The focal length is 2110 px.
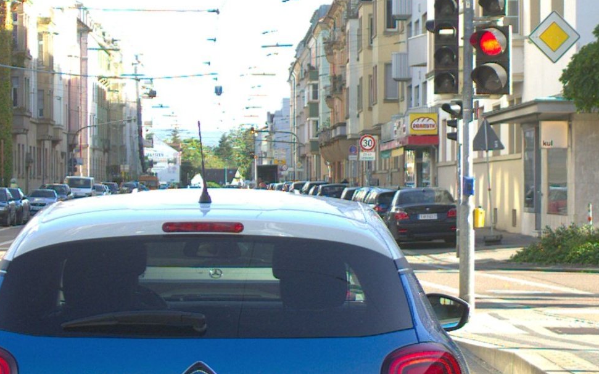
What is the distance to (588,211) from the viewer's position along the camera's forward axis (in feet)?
161

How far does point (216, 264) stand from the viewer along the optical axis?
6.01 m

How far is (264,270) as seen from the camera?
6268mm

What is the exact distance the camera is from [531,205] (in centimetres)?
5917

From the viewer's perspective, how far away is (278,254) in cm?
626

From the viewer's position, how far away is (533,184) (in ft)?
193

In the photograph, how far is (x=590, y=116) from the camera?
160ft
